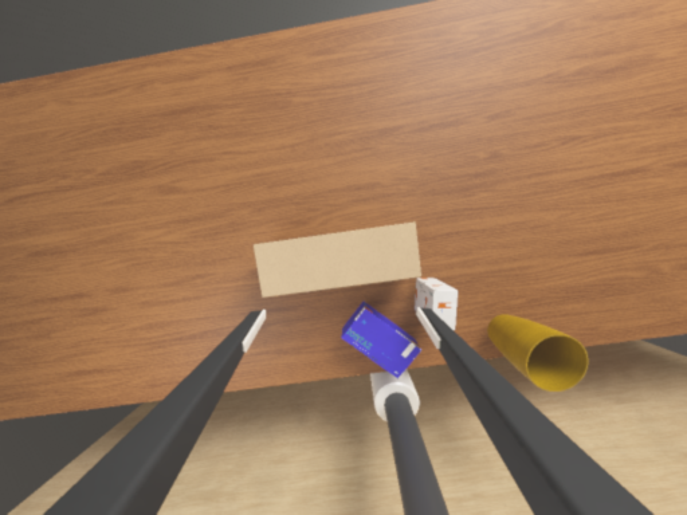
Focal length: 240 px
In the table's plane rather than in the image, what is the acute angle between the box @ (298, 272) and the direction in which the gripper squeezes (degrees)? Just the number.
7

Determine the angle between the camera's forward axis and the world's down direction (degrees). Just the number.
6

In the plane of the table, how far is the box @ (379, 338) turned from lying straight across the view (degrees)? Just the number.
37

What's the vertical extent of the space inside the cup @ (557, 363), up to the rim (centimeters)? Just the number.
12.4

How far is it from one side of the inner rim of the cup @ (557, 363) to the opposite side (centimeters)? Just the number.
8.6

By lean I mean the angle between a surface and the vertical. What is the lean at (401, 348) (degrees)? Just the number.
89

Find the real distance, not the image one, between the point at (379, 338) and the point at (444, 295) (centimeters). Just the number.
14.5

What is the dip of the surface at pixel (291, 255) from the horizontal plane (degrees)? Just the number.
0

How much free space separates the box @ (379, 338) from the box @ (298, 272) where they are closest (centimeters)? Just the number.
5.4

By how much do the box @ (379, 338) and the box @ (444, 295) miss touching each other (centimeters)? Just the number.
4.8

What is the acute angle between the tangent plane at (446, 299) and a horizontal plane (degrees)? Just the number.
0

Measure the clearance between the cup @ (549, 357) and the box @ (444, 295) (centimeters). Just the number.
10.2

